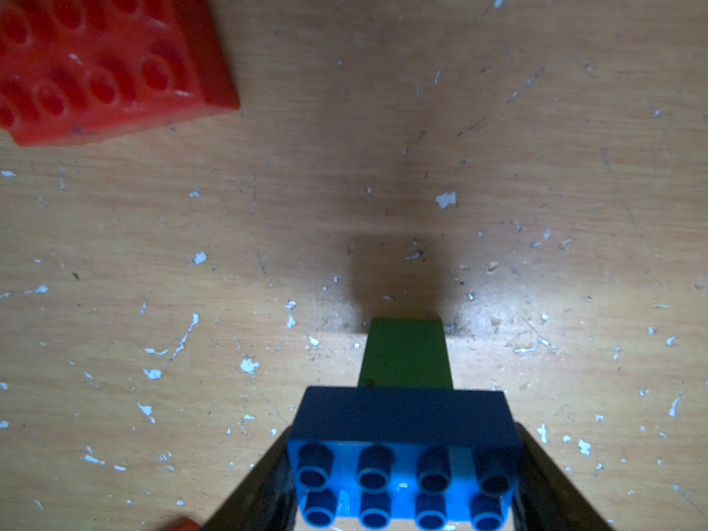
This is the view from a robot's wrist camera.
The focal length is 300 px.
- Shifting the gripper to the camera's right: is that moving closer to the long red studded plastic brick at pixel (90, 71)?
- no
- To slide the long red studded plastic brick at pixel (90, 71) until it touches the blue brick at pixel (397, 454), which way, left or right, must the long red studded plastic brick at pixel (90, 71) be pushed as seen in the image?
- right
